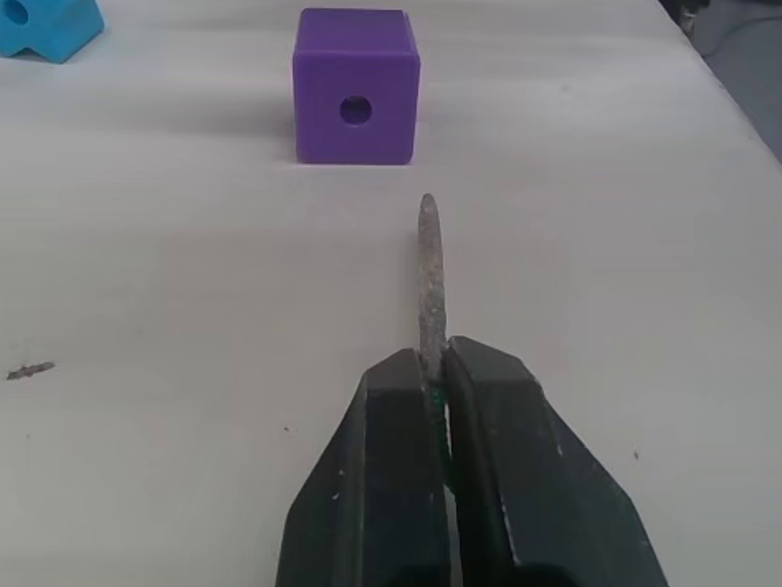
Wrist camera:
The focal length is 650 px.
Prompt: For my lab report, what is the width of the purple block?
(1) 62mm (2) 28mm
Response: (2) 28mm

